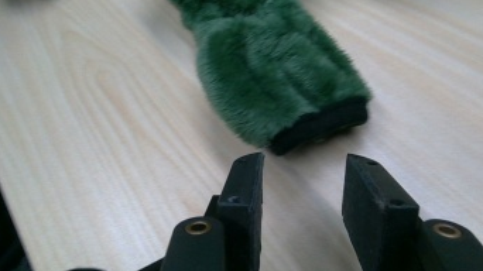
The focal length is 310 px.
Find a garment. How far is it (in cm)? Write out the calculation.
Position in the image: (278, 78)
Edge pixels: (201, 81), (320, 26)
Apparent span = √((320 − 201)² + (81 − 26)²) = 131 px
Real span ≈ 6.4 cm
Depth = focal length × real span / apparent span = 310 × 6.4 / 131 = 15.1 cm
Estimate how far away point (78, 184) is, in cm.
15.0
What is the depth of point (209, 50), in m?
0.141
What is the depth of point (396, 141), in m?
0.133
